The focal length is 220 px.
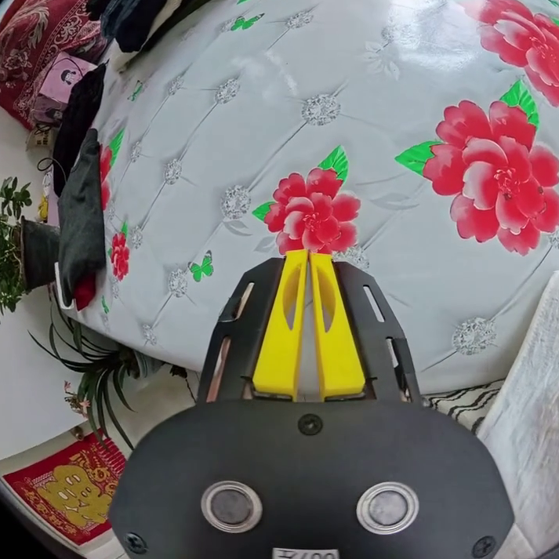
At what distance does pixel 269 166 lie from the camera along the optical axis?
0.640 feet

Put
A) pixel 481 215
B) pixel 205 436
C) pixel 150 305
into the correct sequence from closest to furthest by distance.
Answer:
pixel 205 436, pixel 481 215, pixel 150 305

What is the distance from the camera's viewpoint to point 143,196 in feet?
0.950

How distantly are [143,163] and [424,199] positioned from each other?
0.379 metres

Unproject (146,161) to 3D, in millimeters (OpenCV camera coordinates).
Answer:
(-214, -171, 280)

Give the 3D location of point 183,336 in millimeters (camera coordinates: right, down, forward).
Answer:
(-130, 77, 281)

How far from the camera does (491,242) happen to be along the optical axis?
121 millimetres

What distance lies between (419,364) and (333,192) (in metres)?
0.170

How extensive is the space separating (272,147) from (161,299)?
9.57 inches

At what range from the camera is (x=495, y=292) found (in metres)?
0.124

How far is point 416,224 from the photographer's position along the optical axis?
14.8 centimetres

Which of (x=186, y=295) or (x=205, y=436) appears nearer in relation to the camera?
(x=205, y=436)

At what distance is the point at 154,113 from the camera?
264 mm

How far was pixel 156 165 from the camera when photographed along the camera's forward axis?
0.884 ft

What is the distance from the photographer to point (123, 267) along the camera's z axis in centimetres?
33.8

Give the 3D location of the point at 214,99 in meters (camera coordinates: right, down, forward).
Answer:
(-0.091, -0.217, 0.211)

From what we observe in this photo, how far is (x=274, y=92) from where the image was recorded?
0.586 ft

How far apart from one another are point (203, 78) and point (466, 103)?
31.8 cm

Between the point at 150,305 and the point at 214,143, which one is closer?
the point at 214,143

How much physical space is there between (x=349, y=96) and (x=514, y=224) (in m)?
0.188

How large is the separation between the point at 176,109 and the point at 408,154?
0.313 metres

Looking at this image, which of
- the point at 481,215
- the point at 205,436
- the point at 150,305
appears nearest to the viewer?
the point at 205,436

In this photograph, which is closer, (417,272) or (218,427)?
(218,427)
